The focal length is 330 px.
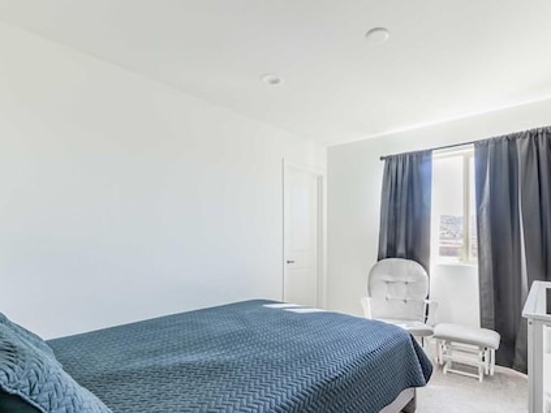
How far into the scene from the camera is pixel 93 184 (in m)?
2.57

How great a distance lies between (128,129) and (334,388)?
2.38 meters

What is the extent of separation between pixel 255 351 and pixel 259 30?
1.92 metres

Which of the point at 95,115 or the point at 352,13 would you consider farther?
the point at 95,115

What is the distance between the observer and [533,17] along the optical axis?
6.15 ft

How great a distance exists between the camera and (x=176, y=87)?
3065 millimetres

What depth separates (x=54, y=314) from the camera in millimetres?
2309

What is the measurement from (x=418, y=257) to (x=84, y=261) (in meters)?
3.15

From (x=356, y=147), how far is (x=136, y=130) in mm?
2730

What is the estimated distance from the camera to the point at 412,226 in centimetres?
368

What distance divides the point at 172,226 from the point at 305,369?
1868 millimetres

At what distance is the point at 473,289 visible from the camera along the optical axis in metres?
3.24

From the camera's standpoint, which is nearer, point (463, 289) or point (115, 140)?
point (115, 140)

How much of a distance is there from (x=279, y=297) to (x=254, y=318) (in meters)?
1.45

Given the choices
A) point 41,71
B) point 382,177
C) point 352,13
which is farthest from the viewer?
point 382,177

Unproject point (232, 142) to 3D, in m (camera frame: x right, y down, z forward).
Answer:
(-0.41, -0.63, 3.53)

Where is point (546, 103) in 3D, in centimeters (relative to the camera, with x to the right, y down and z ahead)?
(251, -95, 290)

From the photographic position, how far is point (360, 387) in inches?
63.3

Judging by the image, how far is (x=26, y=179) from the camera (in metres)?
2.31

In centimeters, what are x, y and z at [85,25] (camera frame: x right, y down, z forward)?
(-113, -108, 227)

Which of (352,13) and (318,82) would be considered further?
(318,82)

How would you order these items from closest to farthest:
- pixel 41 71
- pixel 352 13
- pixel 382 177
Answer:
pixel 352 13 < pixel 41 71 < pixel 382 177

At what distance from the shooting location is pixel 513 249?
287cm
